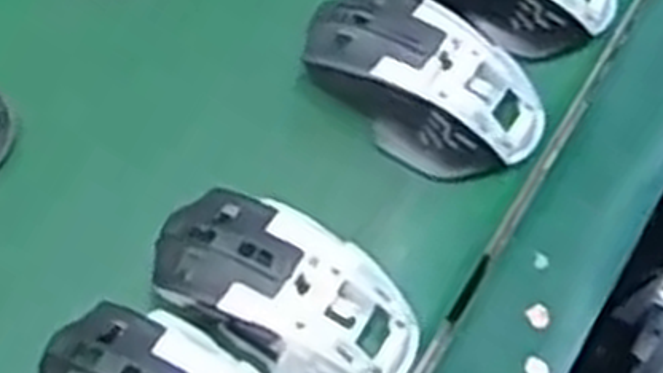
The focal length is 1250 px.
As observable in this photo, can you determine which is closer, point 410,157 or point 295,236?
point 295,236

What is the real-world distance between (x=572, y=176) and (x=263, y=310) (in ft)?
0.531

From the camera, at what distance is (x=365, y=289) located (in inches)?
20.77

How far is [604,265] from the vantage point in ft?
1.820

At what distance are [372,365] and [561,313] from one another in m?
0.090

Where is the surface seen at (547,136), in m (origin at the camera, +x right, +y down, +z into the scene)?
(0.102, -0.024, 0.594)

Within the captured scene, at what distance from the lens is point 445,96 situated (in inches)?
22.26

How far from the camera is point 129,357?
0.492 meters

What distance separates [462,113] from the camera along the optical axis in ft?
1.862

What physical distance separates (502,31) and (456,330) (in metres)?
0.152

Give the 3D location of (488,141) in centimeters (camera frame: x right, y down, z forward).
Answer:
(7.1, -2.1, 57.3)

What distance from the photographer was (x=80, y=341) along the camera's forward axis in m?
0.525

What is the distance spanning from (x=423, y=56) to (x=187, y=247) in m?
0.138

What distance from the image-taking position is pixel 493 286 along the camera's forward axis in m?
0.557

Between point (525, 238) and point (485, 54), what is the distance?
0.282 feet

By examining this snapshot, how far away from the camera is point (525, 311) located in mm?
549

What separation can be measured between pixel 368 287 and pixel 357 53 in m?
0.115

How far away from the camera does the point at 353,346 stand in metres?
0.514

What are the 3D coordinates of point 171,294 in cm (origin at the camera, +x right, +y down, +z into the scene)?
(-6.8, 4.6, 52.9)
